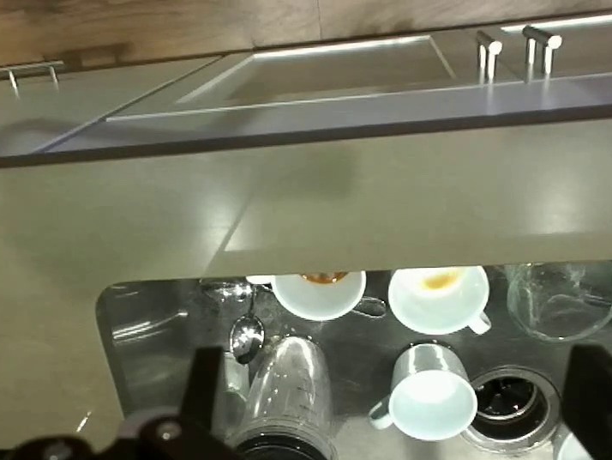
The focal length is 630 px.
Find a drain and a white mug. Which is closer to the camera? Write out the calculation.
Drain: at (515, 421), depth: about 74.5 cm
White mug: at (428, 406), depth: about 66.1 cm
Comparison: 66.1 < 74.5
Answer: white mug
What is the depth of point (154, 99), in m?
0.736
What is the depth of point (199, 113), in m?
0.566
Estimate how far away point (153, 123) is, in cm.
54.3
